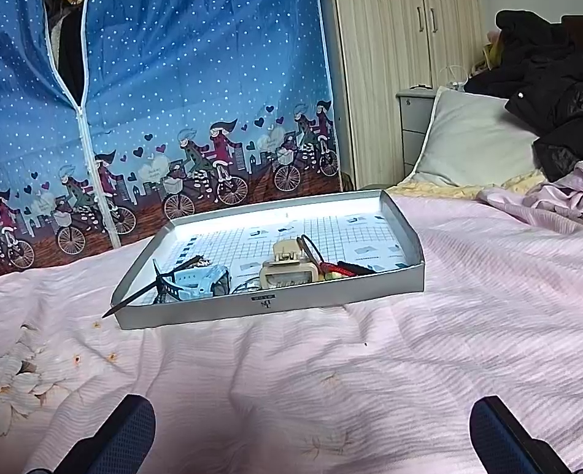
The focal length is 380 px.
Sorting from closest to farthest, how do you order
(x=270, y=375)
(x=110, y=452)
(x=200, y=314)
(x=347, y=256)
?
(x=110, y=452) → (x=270, y=375) → (x=200, y=314) → (x=347, y=256)

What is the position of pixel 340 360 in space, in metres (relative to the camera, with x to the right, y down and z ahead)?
(0.041, 0.103, 0.303)

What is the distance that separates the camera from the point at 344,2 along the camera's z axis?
43.97 inches

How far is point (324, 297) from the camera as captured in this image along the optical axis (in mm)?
370

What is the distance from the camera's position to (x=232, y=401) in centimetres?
27.9

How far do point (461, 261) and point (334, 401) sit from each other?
0.231 metres

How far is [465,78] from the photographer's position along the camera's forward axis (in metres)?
1.322

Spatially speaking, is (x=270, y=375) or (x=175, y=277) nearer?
(x=270, y=375)

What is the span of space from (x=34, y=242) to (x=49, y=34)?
2.186ft

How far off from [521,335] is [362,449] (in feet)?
0.523

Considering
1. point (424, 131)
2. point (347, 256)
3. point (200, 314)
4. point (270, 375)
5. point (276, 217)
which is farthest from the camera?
point (424, 131)

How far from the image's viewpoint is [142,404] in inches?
3.57

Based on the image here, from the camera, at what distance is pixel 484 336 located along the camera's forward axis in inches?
10.83

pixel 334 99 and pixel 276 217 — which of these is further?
pixel 334 99

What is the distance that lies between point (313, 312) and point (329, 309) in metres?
0.017

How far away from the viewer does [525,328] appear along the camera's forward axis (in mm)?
265

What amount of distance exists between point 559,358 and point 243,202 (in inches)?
41.53

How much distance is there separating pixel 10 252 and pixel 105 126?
51.6cm

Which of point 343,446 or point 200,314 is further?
point 200,314

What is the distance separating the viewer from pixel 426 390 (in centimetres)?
25.1

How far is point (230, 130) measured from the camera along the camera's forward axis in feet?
3.589

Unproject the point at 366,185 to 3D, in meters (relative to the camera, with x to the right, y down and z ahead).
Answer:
(0.277, -0.197, 1.383)

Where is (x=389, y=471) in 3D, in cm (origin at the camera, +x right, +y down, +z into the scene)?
(5.8, 13.8, 18.8)
